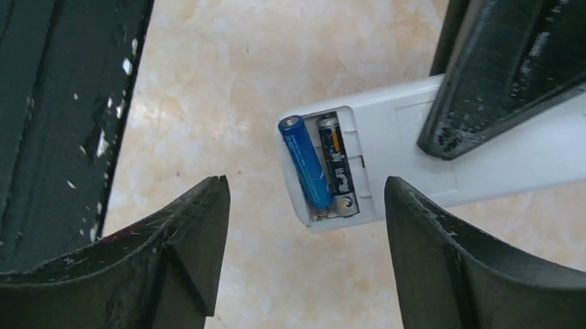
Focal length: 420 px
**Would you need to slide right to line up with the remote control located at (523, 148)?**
yes

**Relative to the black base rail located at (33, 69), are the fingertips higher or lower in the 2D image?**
The fingertips are lower in the 2D image.

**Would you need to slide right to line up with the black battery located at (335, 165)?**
yes

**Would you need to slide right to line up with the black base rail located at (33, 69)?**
no

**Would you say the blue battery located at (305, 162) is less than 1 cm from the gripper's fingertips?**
no

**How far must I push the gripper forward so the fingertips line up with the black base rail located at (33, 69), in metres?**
About 0.145 m along the axis.

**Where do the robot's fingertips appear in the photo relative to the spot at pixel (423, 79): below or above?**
The robot's fingertips appear below the spot at pixel (423, 79) in the photo.

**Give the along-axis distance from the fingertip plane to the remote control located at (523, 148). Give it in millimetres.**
Estimated 16 mm.

